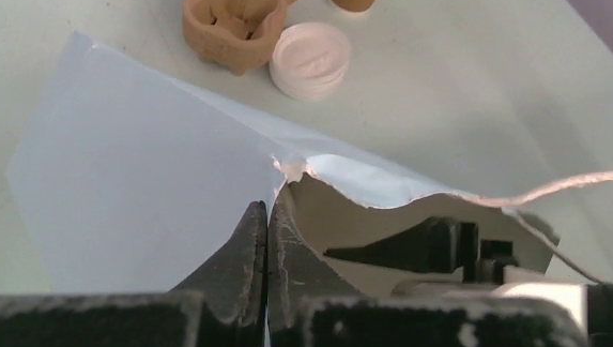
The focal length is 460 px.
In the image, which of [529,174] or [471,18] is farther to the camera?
[471,18]

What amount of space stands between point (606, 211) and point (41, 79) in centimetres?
68.7

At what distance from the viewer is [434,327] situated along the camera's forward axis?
3.3 centimetres

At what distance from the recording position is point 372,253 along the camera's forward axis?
0.748ft

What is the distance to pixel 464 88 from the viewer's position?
0.632 meters

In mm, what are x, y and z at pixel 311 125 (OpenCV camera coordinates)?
(5, -56, 541)

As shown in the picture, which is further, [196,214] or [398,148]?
[398,148]

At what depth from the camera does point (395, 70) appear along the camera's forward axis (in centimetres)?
61.4

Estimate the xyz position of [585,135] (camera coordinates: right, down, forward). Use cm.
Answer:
(38.0, -5.3, 65.1)

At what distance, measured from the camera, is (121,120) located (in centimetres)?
21.9

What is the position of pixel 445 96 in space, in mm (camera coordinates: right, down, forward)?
(181, -101, 614)

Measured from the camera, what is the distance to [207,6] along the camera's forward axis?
1.643 feet

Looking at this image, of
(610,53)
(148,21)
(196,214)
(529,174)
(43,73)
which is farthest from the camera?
(610,53)

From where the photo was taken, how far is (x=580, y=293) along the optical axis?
0.630 feet

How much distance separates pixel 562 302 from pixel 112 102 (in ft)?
0.718

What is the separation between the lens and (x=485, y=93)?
0.637 metres

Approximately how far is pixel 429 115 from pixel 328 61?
152mm

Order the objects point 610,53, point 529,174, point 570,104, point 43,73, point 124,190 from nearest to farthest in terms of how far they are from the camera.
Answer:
1. point 124,190
2. point 43,73
3. point 529,174
4. point 570,104
5. point 610,53

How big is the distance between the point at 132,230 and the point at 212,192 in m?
0.056

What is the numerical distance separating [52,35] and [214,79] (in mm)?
192

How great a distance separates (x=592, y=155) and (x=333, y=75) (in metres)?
0.376

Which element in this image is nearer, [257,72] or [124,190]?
[124,190]

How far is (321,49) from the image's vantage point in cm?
54.5
